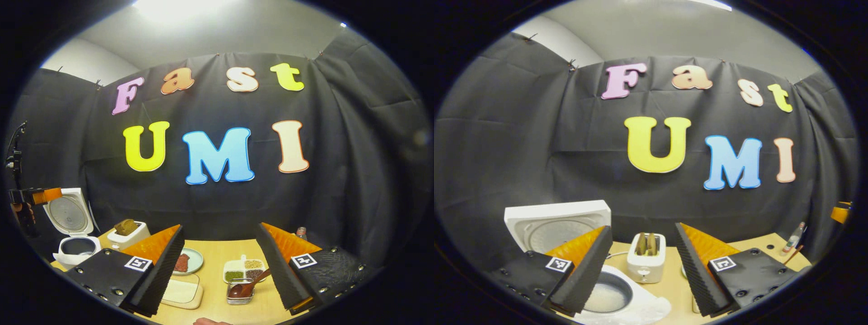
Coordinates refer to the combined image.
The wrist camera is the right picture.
**The white toaster at column 647, row 260 and the spot at pixel column 727, row 114: distance? (in metres) Number only.**
0.882

**What distance separates the white toaster at column 647, row 260 from the camera? (in metres) Number only.**
0.382

**Let me know the depth of the spot at pixel column 727, row 114. (in metres) Number only.**
0.705

**What's the distance to the spot at pixel column 674, row 78 from the camera position? (in metres) Number only.**
0.773

